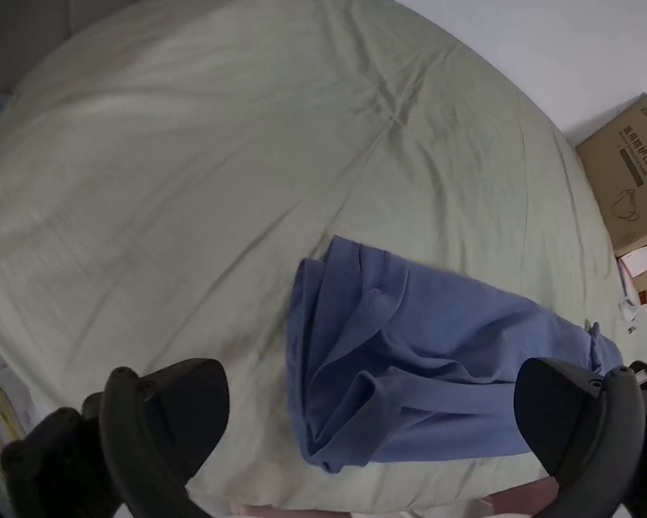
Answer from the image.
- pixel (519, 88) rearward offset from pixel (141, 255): 0.533 m
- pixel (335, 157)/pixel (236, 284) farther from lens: pixel (335, 157)
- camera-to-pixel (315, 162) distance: 0.228 m
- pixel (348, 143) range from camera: 0.248 m
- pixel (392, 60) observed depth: 0.359 m
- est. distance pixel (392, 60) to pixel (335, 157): 0.292 m
